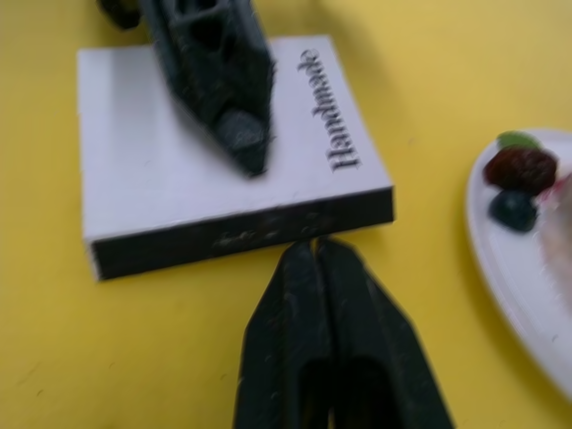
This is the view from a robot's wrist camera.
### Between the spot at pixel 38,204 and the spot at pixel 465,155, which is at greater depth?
spot at pixel 465,155

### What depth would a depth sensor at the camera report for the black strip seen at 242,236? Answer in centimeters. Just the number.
9.3

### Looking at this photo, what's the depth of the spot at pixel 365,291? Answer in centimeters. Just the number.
7.3

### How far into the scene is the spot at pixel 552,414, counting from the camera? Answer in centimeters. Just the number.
9.6

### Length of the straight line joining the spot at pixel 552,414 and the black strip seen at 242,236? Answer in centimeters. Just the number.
10.0

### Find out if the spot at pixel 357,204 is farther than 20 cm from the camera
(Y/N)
N

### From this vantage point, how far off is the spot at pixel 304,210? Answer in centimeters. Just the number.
9.6

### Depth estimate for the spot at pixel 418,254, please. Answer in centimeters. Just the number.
11.2

